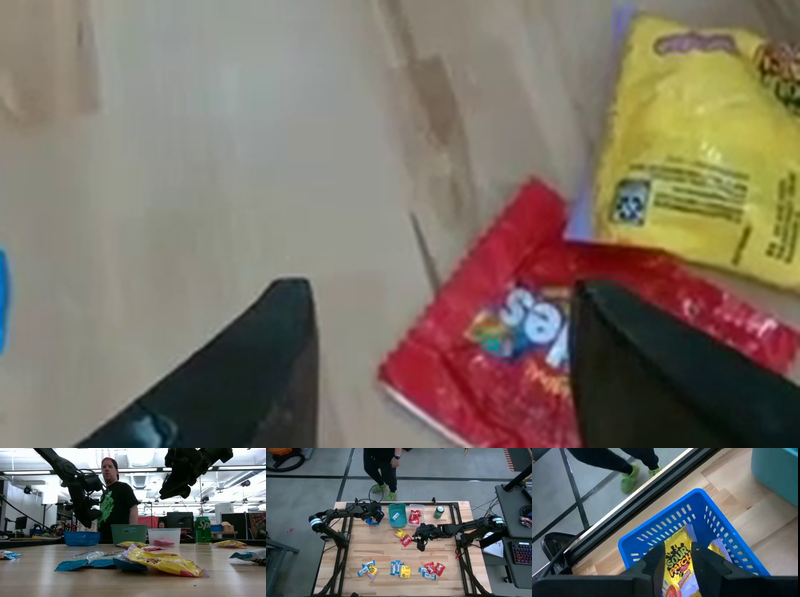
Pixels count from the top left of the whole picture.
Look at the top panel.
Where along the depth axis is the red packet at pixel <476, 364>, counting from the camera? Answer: 25.4 centimeters
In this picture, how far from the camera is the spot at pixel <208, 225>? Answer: 28.6 centimeters
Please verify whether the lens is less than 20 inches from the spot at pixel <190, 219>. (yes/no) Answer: Yes
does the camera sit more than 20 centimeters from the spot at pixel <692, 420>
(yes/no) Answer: No
